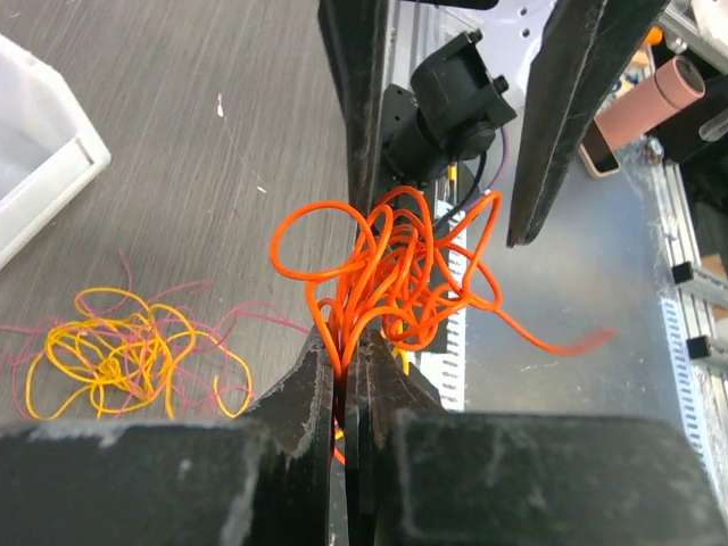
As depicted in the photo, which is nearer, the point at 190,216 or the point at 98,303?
the point at 98,303

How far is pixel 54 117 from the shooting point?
0.323 meters

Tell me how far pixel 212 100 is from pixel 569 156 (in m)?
0.390

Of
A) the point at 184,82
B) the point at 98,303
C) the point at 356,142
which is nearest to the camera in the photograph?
the point at 356,142

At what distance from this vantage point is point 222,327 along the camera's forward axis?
0.374 m

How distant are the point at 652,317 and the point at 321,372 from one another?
0.678 metres

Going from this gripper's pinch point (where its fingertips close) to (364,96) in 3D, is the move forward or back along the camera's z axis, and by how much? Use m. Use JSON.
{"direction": "back", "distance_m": 0.022}

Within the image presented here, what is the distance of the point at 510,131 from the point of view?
63.8 cm

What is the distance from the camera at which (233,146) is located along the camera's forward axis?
0.438 m

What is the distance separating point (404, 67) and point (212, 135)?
28.0cm

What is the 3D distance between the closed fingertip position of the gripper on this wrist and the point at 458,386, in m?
0.335

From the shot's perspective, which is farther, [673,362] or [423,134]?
[673,362]

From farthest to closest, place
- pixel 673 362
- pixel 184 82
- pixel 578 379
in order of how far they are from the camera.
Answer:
1. pixel 673 362
2. pixel 578 379
3. pixel 184 82

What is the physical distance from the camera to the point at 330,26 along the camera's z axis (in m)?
0.122

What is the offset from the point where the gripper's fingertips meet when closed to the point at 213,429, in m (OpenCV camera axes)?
(-0.005, -0.008, -0.116)

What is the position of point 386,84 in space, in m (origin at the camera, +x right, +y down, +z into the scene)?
(0.025, -0.219, 0.571)

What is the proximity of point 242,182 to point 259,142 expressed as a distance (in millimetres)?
49

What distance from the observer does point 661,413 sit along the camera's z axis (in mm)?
589

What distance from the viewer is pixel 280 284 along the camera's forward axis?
411 mm

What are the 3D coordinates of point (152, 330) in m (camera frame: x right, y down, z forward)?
(-0.151, 0.041, 0.348)

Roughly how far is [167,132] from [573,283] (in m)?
0.480

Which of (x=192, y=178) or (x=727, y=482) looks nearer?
(x=192, y=178)

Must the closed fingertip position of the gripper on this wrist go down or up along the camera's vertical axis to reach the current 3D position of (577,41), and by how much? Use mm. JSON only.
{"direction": "up", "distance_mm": 74}

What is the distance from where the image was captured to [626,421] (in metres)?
0.034

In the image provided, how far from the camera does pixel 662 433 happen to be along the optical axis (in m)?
0.034

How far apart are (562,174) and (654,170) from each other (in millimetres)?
813

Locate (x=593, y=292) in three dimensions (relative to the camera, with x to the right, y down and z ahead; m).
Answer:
(0.284, 0.025, 0.612)
